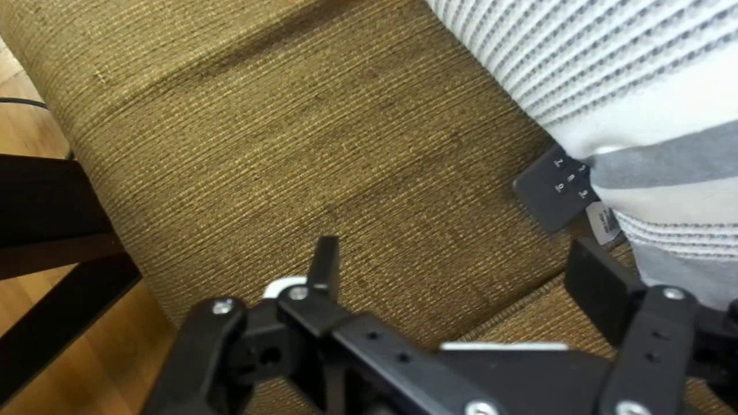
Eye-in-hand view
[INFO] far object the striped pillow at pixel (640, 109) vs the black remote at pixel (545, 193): black remote
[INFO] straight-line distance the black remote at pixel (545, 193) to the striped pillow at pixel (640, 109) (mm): 100
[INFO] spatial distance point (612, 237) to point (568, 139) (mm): 107
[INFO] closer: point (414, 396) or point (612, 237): point (414, 396)
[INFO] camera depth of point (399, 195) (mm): 280
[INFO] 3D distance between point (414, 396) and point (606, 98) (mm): 172
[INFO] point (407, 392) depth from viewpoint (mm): 74
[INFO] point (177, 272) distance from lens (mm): 285
